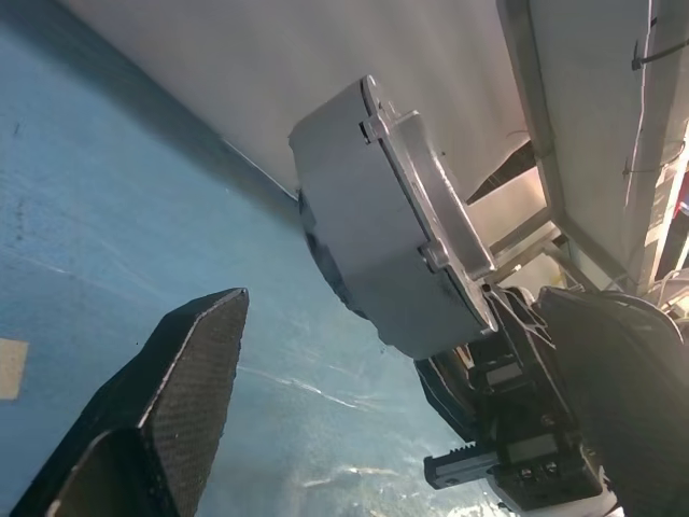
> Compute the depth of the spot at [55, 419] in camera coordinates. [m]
0.153 metres
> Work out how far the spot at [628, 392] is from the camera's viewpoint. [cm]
7.1 centimetres
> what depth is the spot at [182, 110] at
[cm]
56.5 centimetres
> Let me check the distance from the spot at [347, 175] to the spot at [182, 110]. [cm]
54.8 centimetres
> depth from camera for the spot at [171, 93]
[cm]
53.8 centimetres
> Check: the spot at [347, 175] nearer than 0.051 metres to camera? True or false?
false
